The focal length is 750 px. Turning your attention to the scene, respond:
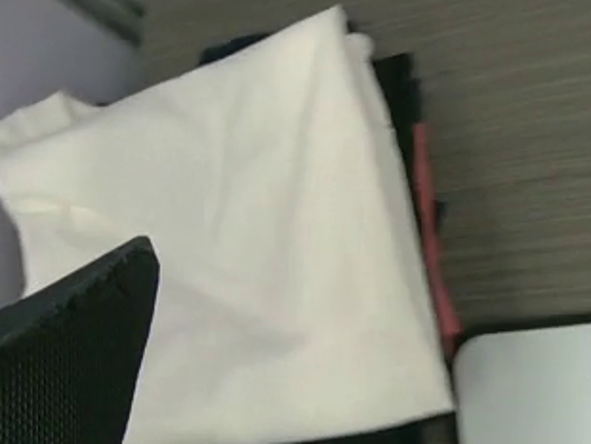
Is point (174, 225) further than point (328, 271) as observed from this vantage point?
Yes

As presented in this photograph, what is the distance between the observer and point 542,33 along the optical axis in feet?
1.470

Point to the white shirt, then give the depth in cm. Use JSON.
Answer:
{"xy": [235, 258], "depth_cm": 40.3}

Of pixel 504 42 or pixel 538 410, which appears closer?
pixel 538 410

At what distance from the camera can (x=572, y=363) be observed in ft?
1.312

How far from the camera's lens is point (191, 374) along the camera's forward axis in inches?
15.77

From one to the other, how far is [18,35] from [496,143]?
0.323 meters

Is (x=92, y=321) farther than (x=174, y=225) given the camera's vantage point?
No

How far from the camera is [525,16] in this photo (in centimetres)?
45.5

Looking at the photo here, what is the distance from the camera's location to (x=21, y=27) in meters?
0.521

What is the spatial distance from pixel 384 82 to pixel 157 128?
13.0cm

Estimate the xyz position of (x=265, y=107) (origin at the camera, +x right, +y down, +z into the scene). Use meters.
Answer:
(-0.015, -0.062, 0.405)

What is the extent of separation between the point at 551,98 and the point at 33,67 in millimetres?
344

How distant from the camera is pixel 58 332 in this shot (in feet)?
0.368

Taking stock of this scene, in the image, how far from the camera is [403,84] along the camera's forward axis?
1.382ft

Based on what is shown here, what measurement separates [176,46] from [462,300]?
0.295m

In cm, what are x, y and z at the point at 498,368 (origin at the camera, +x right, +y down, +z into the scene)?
(11.5, 8.3, 41.7)

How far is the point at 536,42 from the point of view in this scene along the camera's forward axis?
0.448 meters
